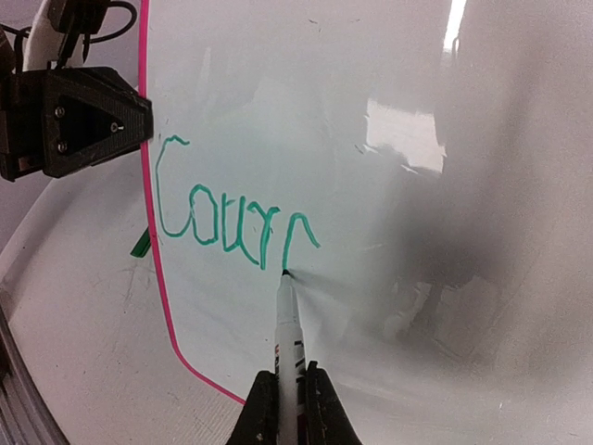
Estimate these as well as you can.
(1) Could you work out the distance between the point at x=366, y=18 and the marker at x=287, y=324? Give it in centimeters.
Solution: Straight-line distance, the point at x=366, y=18 to the marker at x=287, y=324: 11.1 cm.
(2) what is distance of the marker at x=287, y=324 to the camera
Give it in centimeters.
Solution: The scene depth at the marker at x=287, y=324 is 11.4 cm.
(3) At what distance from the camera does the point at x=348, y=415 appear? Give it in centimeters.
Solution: The point at x=348, y=415 sits 15.7 cm from the camera.
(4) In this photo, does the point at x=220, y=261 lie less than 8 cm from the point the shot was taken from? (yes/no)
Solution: No
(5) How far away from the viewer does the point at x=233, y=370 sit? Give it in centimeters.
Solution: The point at x=233, y=370 is at a depth of 19.4 cm.
